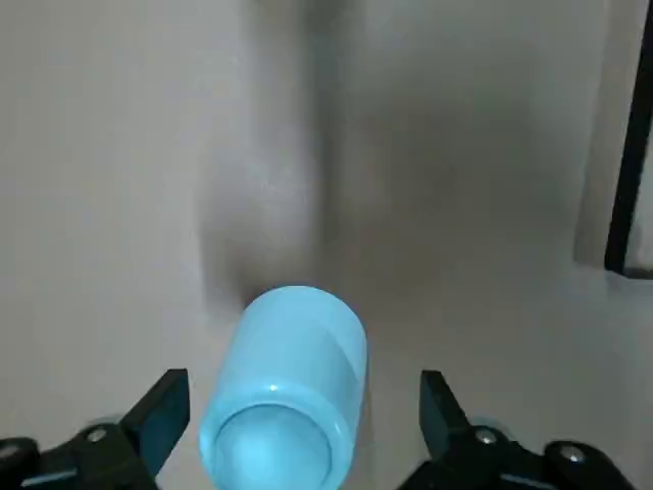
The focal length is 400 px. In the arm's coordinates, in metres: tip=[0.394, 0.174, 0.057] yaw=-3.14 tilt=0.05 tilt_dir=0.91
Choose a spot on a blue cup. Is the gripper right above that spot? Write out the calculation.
Blue cup: at (286, 393)
Where the gripper would land: (307, 379)
Error right in the image ≈ -0.005 m
Error up in the image ≈ 0.008 m (as if seen from straight overhead; perspective puts the point's pixel below the landing spot)
Image right, in the arm's axes = (cos(yaw), sin(yaw)) = (cos(-3.14), sin(-3.14)) = (-1.000, -0.002)
Image up, in the arm's axes = (-sin(yaw), cos(yaw)) = (0.002, -1.000)
Move = error right × image right + error up × image up = -0.005 × (-1.000, -0.002) + 0.008 × (0.002, -1.000) = (0.005, -0.008) m
Target = tip + move = (0.394, 0.174) + (0.005, -0.008) = (0.399, 0.166) m
Length of the move = √(0.005² + (-0.008)²) = 0.009 m
Lined up (within 0.02 m)? 0.009 < 0.02, so yes
